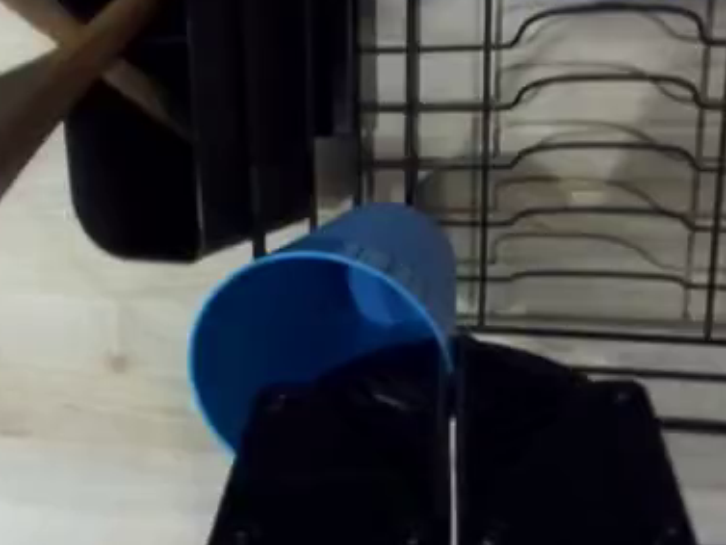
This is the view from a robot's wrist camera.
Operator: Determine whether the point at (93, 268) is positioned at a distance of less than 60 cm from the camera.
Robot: Yes.
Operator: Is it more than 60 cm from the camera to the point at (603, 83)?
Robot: No.
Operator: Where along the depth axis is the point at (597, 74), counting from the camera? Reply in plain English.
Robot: The photo places the point at (597, 74) at a depth of 33.0 cm.
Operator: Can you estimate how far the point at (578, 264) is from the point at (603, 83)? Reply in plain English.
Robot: The direct distance between the point at (603, 83) and the point at (578, 264) works out to 8.9 cm.
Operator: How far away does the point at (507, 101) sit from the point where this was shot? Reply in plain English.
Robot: The estimated depth of the point at (507, 101) from the camera is 34.3 cm.
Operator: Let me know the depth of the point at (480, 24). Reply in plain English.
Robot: The point at (480, 24) lies at roughly 34.0 cm from the camera.
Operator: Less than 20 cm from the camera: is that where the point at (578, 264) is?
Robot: No.
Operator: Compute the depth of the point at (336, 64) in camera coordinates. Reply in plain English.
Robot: Along the camera's viewing axis, the point at (336, 64) is 33.6 cm out.
